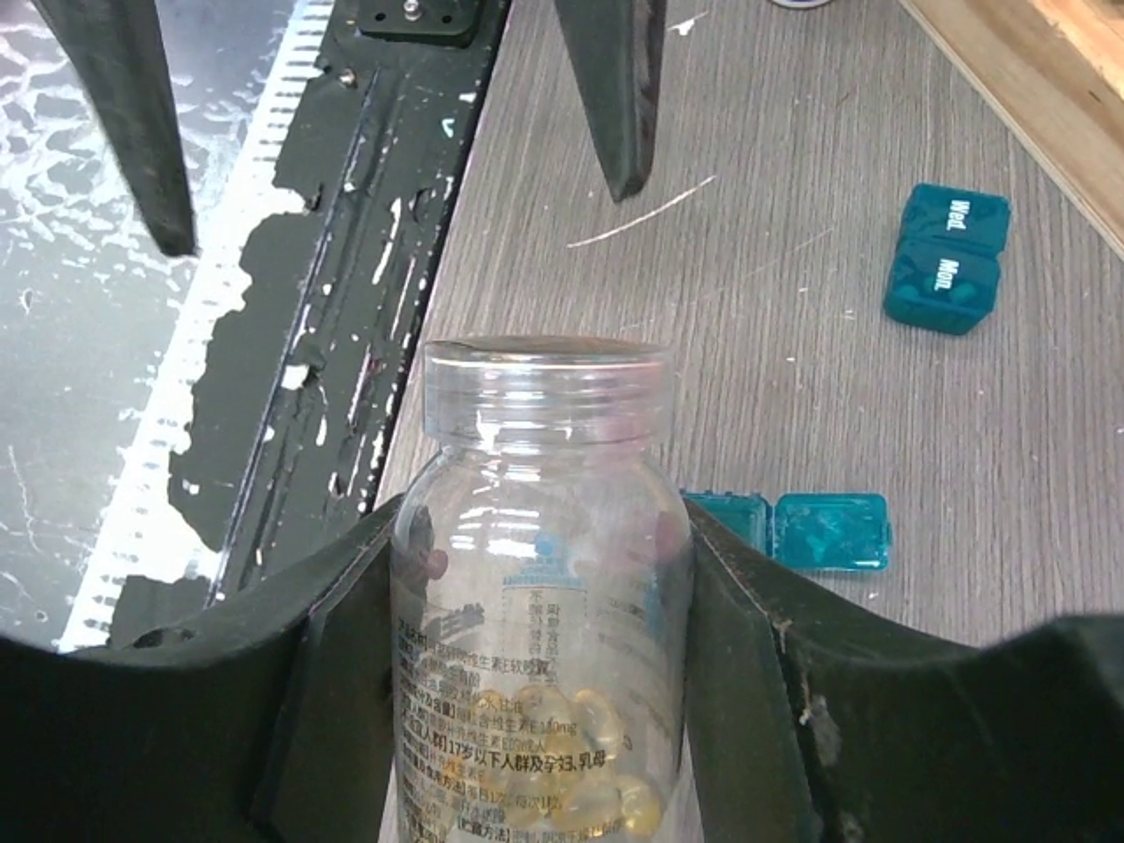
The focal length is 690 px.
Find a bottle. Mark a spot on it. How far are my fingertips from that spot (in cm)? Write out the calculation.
Where the fingertips would meet: at (542, 512), depth ≈ 14.9 cm
Bottle: at (545, 561), depth ≈ 9.3 cm
Forward = object depth - fingertip depth = 9.3 - 14.9 = -5.6 cm
Right of the fingertips ≈ 0.1 cm
Down from the fingertips ≈ 0.0 cm
Total distance = sqrt(forward^2 + right^2 + down^2) = sqrt((-5.6)^2 + 0.1^2 + 0.0^2) = 5.6 cm
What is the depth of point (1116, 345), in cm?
28.5
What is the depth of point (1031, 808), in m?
0.040
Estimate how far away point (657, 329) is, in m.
0.316
